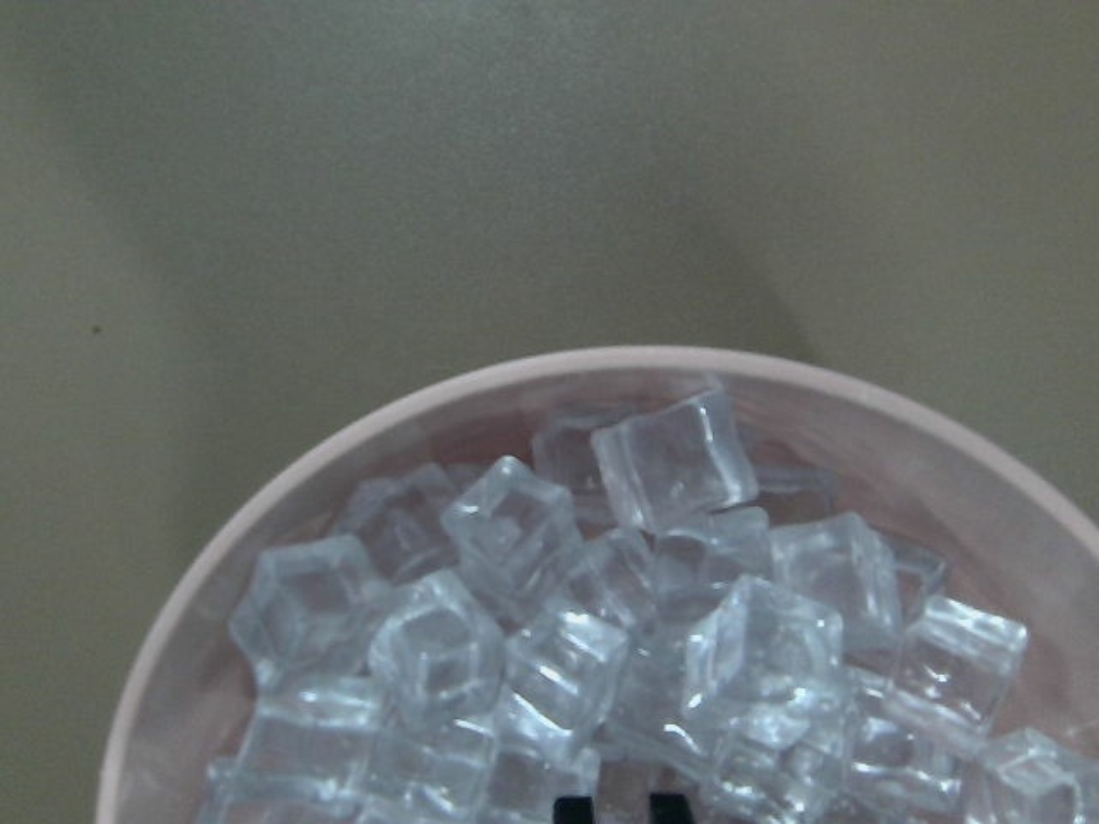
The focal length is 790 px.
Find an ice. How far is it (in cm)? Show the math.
Location: (673, 464)
Opposite edges: (606, 487), (739, 444)
Span in pixels = √((739 - 606)² + (487 - 444)²) = 140 px
True span ≈ 2.9 cm
Depth = focal length × true span / span in pixels = 790 × 2.9 / 140 = 16.4 cm
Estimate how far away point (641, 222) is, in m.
0.222
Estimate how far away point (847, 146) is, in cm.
21.6
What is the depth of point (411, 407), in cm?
18.7
